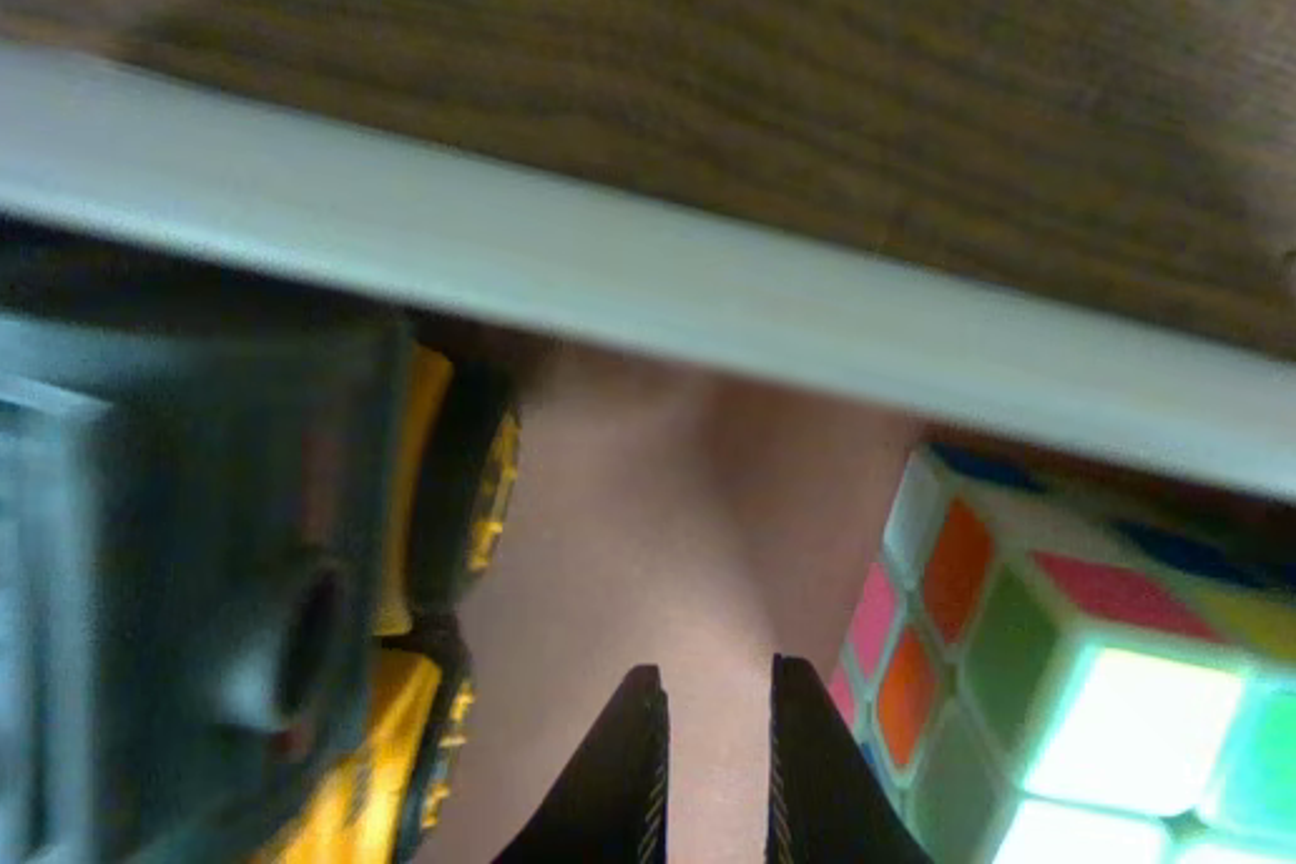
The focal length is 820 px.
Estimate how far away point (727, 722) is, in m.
0.142
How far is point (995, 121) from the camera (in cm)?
11.6
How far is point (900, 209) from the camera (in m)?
0.118
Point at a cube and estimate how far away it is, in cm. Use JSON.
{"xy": [1101, 676], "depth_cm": 7.5}
